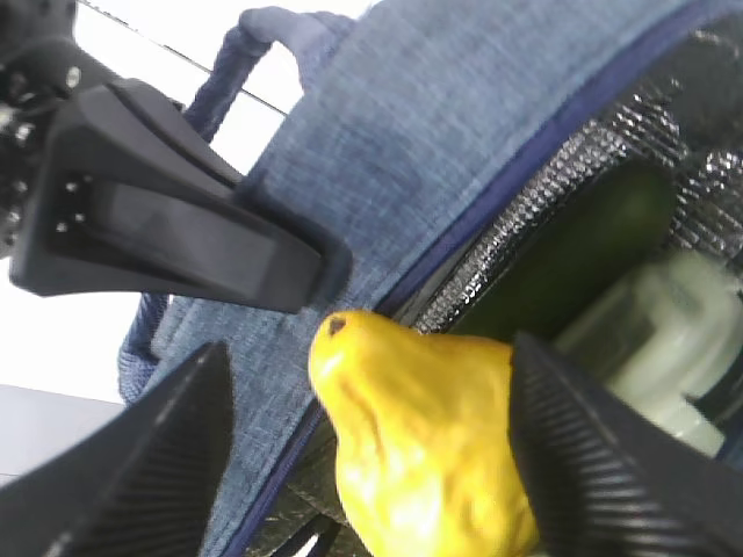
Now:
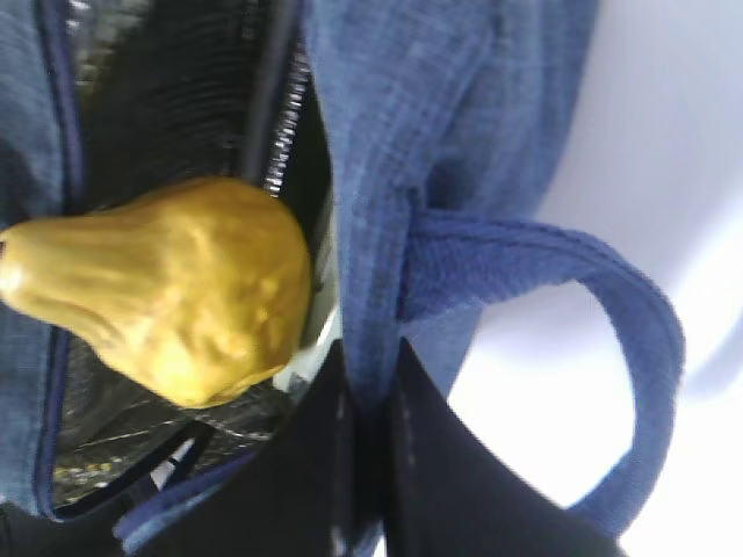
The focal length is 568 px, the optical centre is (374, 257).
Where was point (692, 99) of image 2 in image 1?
out of view
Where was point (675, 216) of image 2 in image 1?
out of view
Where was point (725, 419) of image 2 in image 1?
out of view
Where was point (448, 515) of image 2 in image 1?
on the gripper
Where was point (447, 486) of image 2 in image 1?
on the gripper
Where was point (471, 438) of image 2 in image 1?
on the gripper
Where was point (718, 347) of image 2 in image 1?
out of view
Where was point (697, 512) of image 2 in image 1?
out of view
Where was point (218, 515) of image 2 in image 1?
on the gripper
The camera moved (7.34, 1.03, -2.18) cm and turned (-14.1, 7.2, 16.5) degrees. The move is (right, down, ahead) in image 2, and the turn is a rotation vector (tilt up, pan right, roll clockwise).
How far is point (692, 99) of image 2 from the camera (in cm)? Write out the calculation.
In image 1: out of view, so can't triangulate
Estimated depth ≈ 20.4 cm
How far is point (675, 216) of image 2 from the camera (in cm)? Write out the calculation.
In image 1: out of view, so can't triangulate
Estimated depth ≈ 21.6 cm
